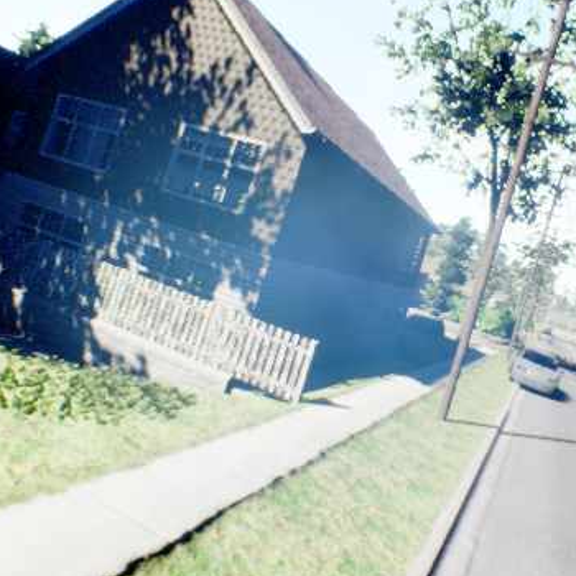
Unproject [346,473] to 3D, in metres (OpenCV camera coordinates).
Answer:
(0.89, 2.61, 7.74)

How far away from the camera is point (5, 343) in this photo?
43.1 ft

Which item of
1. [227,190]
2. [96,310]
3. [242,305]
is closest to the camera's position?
[96,310]

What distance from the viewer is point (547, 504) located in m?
8.82

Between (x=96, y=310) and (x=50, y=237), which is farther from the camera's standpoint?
(x=50, y=237)

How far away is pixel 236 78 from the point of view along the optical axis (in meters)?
14.8

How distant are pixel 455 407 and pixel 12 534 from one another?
1115 cm

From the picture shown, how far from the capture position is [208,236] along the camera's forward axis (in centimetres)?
1486

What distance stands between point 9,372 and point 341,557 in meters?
5.61

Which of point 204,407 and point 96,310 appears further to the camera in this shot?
point 96,310

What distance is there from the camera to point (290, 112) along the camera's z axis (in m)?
13.5

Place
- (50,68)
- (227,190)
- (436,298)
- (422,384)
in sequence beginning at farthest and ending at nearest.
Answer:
1. (436,298)
2. (227,190)
3. (50,68)
4. (422,384)

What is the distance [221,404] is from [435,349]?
1853 centimetres

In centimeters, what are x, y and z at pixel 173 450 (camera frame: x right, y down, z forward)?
(-135, 198, 713)

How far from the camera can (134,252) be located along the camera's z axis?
629 inches

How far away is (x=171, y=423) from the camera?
8.25 metres

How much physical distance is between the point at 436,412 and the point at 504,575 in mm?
6585

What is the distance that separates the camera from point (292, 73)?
15.8 meters

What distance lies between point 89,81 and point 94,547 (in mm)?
15761

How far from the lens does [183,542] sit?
5293mm

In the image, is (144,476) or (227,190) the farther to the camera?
(227,190)

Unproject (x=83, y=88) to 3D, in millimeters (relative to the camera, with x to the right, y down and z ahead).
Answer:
(-6269, -6357, 17431)

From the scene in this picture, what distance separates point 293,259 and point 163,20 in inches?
329
